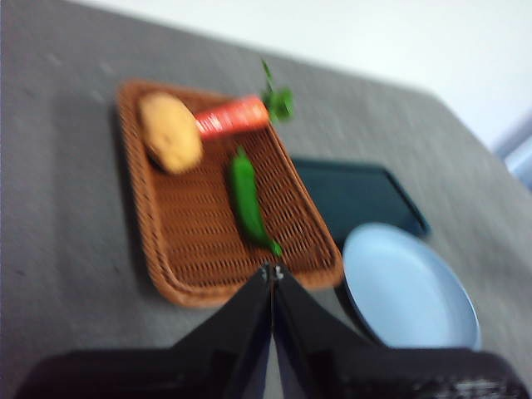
If the potato is the target, which direction of camera turn would correct the aim, left or right?
left

Which direction in the camera image, right or left, would you advise sending the gripper so it ends up nearer the potato?
left

